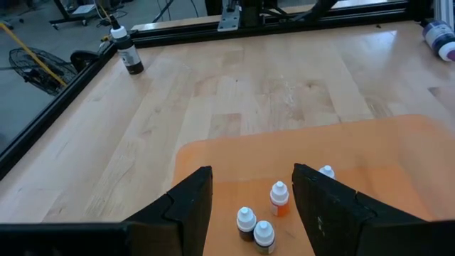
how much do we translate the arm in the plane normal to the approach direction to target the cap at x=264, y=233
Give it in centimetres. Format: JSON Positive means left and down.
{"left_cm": -1.9, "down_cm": 9.2}

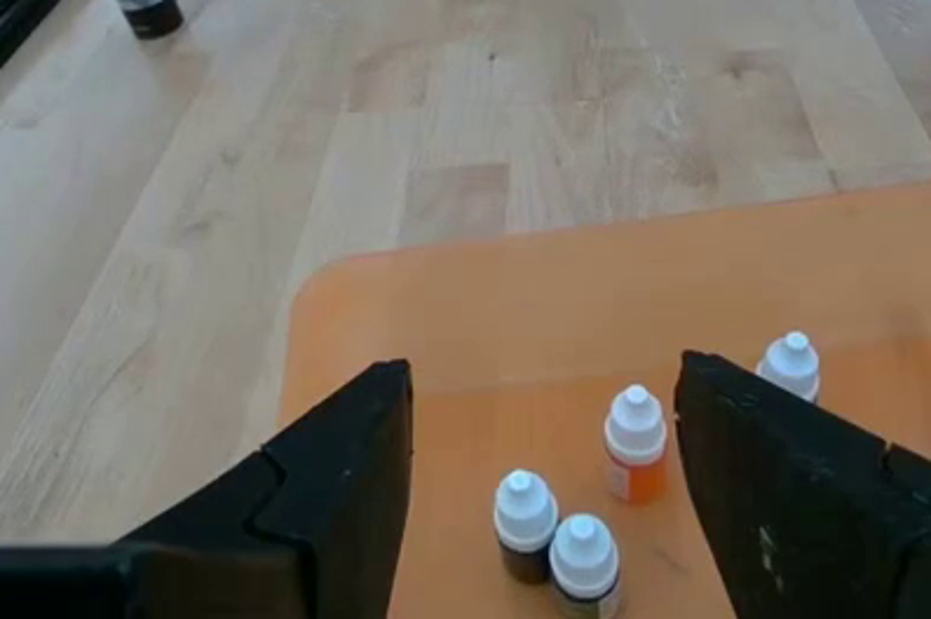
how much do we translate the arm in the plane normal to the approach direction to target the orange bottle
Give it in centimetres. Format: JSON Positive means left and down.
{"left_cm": -3.6, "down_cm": 6.7}

